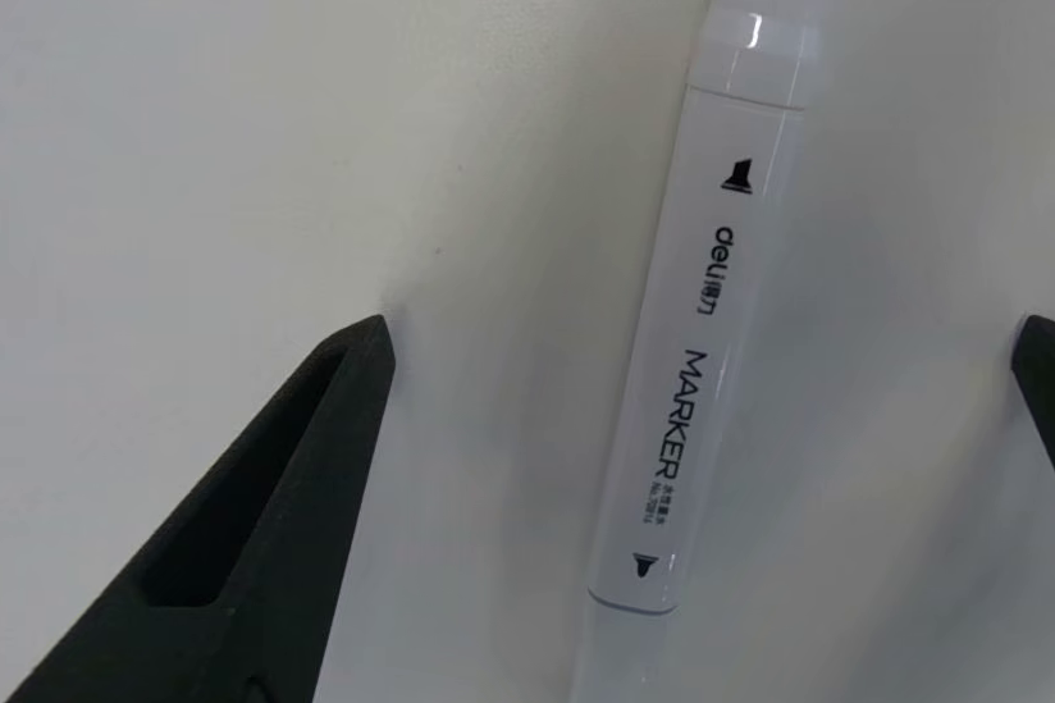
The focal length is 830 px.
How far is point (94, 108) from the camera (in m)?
0.120
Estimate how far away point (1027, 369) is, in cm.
12.0
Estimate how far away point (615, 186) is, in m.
0.119
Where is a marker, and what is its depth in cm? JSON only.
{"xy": [750, 80], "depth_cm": 10.2}
